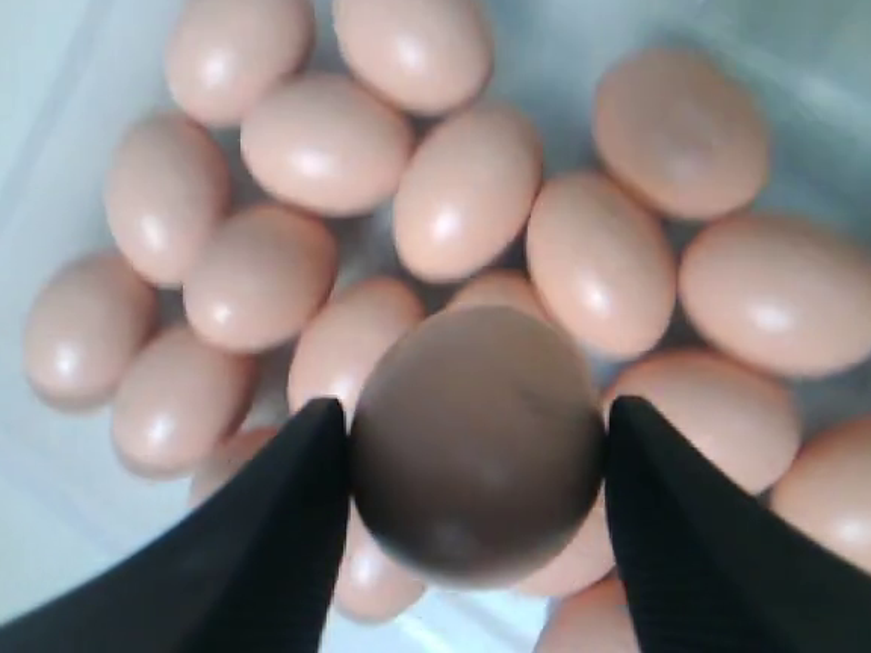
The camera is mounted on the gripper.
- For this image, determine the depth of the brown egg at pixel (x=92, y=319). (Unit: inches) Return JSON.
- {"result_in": 10}
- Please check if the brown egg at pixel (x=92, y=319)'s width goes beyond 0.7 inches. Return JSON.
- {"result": true}
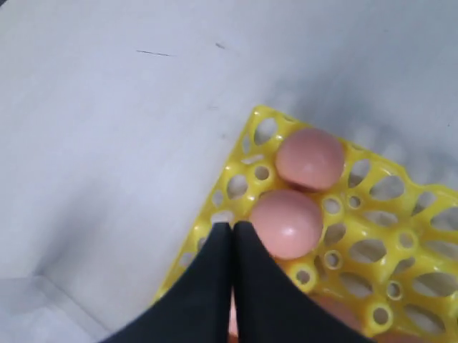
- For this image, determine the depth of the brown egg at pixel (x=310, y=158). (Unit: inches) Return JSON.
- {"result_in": 8}
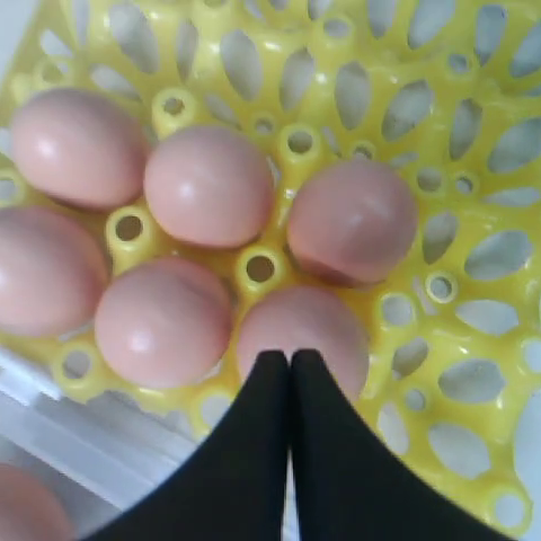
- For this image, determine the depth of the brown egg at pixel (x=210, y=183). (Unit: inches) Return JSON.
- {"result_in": 7}
